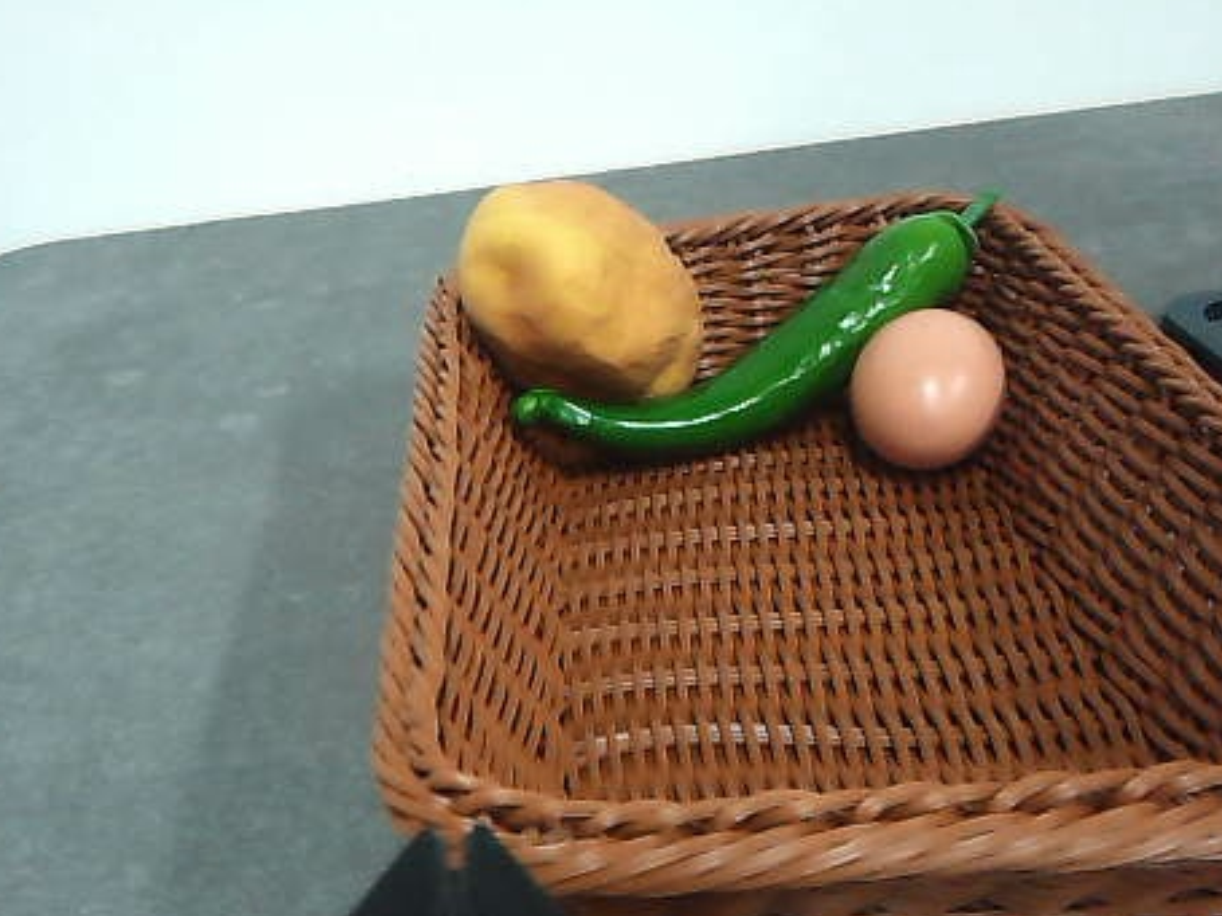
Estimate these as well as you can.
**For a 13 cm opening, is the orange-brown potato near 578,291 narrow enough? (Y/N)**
Y

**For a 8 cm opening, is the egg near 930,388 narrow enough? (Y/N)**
Y

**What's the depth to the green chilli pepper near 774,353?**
38.7 cm

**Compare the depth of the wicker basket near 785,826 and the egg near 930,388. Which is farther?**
the egg

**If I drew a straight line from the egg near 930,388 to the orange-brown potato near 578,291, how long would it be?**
10.3 cm

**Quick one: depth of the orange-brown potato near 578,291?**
35.2 cm

